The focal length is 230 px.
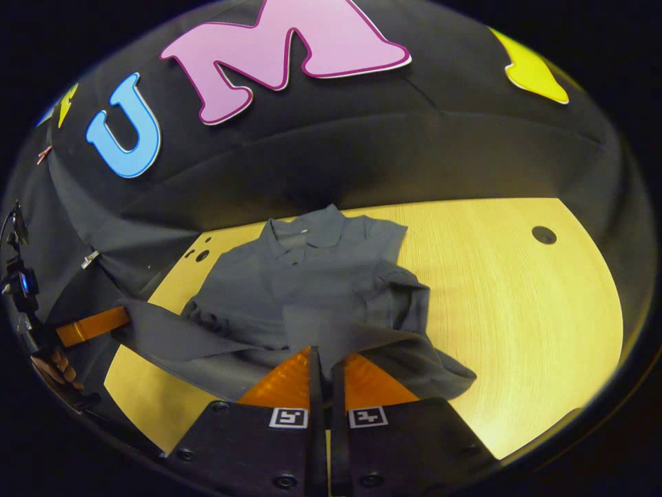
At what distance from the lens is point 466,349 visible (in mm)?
198

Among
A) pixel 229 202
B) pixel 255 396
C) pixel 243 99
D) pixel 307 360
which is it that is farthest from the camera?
pixel 229 202

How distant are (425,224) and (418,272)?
5.36 inches

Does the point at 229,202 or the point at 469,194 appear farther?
the point at 229,202

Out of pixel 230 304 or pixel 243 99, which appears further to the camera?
pixel 230 304

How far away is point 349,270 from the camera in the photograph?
0.354m

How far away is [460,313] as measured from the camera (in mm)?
240

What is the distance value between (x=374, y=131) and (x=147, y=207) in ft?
2.364

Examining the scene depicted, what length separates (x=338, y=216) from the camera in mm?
495

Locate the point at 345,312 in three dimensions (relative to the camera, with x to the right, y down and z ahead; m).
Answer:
(0.020, 0.098, 0.290)

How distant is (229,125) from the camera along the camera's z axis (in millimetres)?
308

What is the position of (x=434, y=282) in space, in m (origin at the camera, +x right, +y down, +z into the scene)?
(0.152, 0.056, 0.296)

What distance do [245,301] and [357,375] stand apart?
1.046 ft

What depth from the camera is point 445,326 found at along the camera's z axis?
0.234 metres

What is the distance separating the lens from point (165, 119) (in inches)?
10.85

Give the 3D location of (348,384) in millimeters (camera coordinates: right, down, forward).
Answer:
(10, 76, 90)

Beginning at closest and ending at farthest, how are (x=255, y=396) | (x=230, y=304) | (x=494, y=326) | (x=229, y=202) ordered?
(x=255, y=396) → (x=494, y=326) → (x=230, y=304) → (x=229, y=202)

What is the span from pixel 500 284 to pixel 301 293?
0.313 metres

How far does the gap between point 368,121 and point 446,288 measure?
1.021 feet

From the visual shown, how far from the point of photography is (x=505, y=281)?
24.5 centimetres

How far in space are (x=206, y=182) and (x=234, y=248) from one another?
0.210m

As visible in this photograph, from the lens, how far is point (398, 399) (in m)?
0.073
